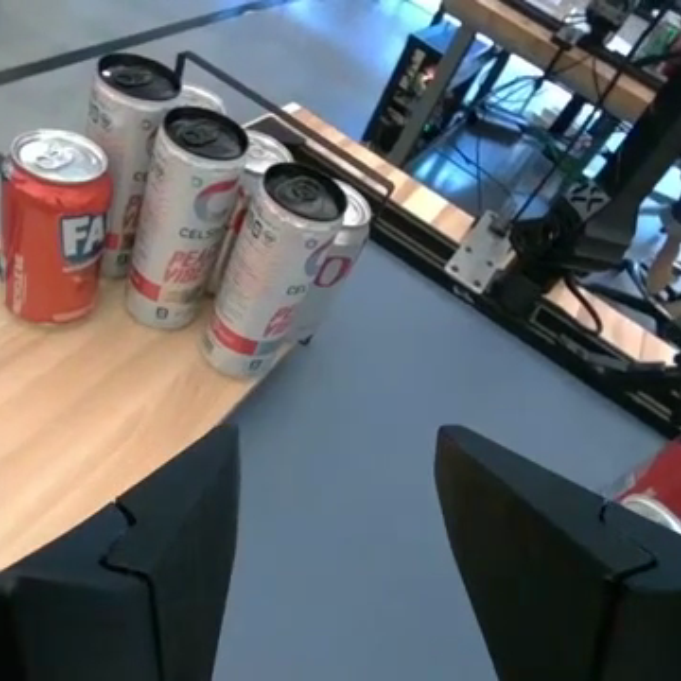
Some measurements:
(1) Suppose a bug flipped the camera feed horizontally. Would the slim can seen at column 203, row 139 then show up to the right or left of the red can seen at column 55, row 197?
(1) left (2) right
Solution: 1
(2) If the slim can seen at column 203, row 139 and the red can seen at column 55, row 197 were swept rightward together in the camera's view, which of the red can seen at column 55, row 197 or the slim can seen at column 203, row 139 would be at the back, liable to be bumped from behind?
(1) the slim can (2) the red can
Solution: 2
